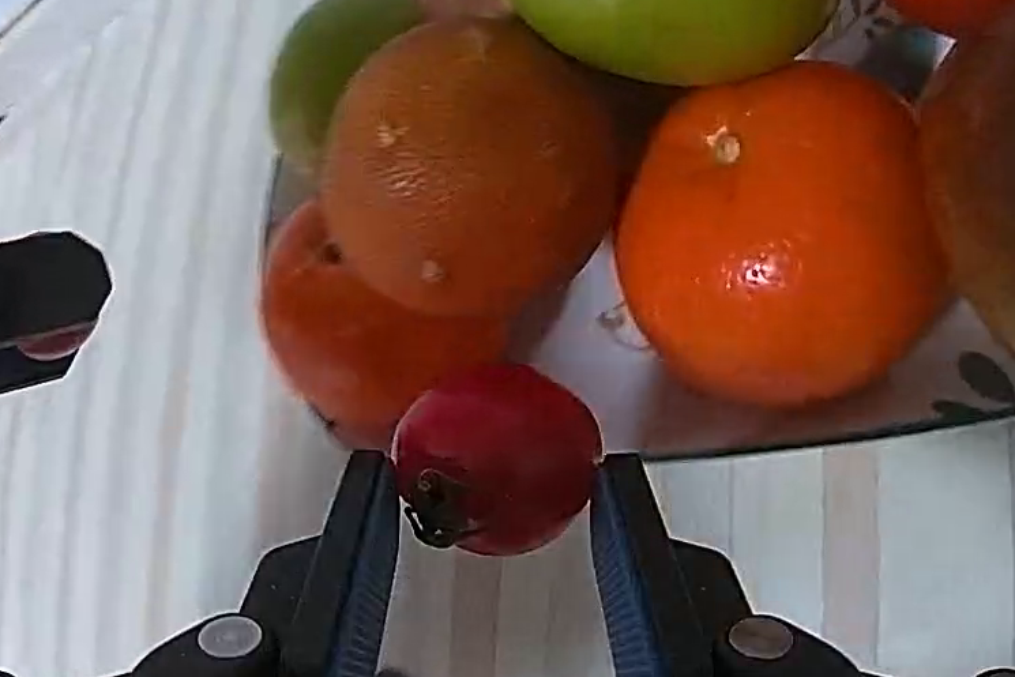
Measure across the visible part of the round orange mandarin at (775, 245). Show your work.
Physical size: about 5.6 cm
Endpoints: (741, 81), (810, 405)
Size in the image = sqrt((810 - 741)^2 + (405 - 81)^2) = 331 px
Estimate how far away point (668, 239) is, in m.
0.139
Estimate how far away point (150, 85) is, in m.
0.398
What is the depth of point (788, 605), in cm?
15.9
